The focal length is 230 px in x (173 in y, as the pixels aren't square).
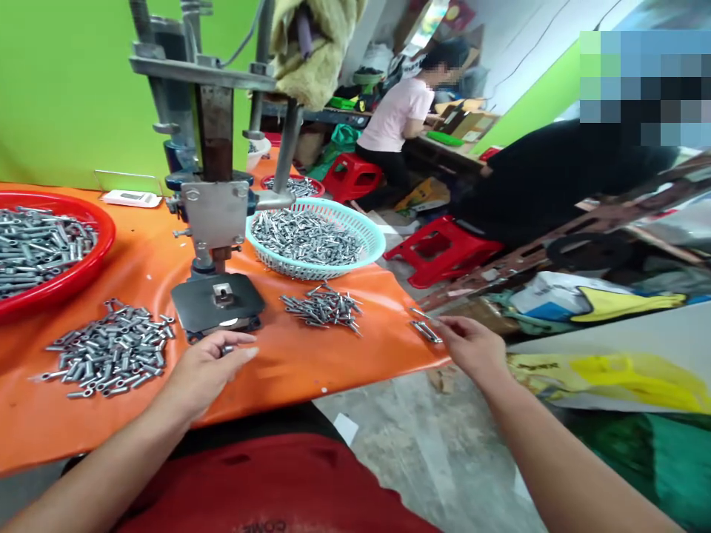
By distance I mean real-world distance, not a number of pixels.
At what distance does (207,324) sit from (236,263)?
0.192 metres

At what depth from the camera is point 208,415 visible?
0.243m

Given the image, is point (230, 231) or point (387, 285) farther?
point (387, 285)

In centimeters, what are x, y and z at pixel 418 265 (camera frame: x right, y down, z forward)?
(34.2, -0.8, 156.7)

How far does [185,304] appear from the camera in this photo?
0.297 m

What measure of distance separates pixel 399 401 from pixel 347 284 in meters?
0.884

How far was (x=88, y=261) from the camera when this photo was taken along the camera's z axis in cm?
21.7

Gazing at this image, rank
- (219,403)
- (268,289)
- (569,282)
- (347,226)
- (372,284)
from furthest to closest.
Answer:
1. (569,282)
2. (347,226)
3. (372,284)
4. (268,289)
5. (219,403)

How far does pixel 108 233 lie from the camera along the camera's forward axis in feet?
0.820

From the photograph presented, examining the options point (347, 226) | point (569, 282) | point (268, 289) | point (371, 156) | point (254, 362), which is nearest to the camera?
point (254, 362)

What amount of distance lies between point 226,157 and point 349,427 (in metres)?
1.156

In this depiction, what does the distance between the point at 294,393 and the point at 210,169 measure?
36.2cm

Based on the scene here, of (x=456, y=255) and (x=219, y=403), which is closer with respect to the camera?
(x=219, y=403)

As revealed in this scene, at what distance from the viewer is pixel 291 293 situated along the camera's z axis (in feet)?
1.402

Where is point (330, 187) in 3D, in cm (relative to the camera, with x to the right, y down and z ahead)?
(-21.4, -88.5, 198.8)

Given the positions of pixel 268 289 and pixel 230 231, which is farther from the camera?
pixel 268 289

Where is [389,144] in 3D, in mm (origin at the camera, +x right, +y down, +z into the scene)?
(211, -1108, 1734)

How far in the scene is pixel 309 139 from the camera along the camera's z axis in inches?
90.69

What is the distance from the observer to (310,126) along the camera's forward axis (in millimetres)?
2370

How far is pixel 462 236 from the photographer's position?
1436 mm

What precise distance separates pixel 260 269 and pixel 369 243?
261 millimetres

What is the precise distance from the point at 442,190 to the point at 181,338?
2.150 m

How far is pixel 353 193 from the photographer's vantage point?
6.194 feet
